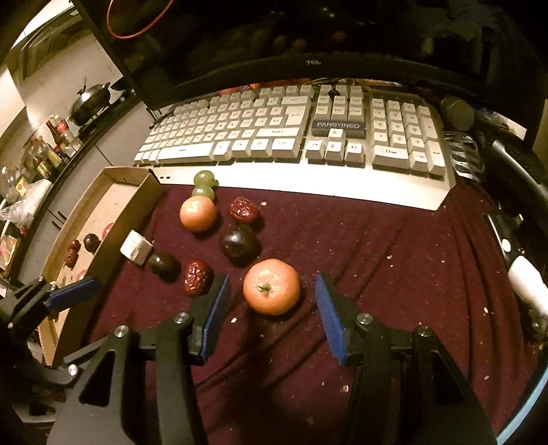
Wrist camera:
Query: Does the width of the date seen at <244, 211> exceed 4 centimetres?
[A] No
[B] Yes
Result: [A] No
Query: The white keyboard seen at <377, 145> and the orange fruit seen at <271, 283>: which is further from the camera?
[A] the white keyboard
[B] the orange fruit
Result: [A] the white keyboard
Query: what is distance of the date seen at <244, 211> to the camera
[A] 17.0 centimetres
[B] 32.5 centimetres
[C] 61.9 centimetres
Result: [A] 17.0 centimetres
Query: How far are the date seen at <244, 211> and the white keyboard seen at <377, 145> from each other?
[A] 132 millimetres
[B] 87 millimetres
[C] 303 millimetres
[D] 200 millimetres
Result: [A] 132 millimetres
